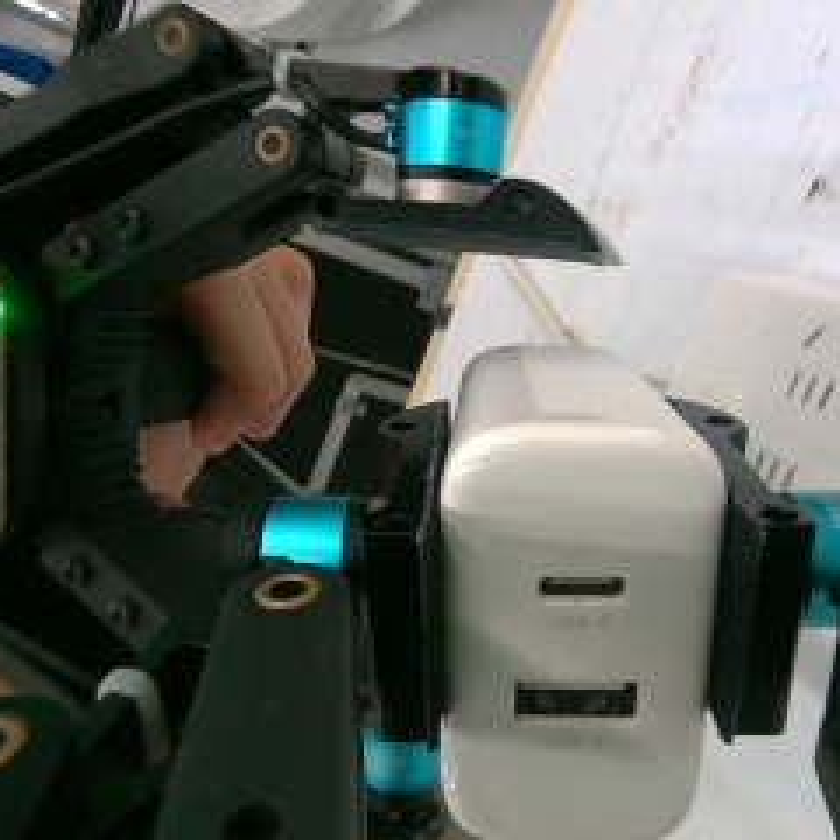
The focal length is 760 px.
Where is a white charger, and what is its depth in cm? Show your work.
Position in the image: (582, 484)
Edge pixels: (446, 593), (712, 593)
Apparent size = 712 - 446 = 266 px
True size: about 2.9 cm
Depth = focal length * true size / apparent size = 760 * 2.9 / 266 = 8.3 cm
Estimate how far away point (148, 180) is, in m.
0.123
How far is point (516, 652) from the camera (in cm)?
8.3
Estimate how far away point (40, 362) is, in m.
0.126
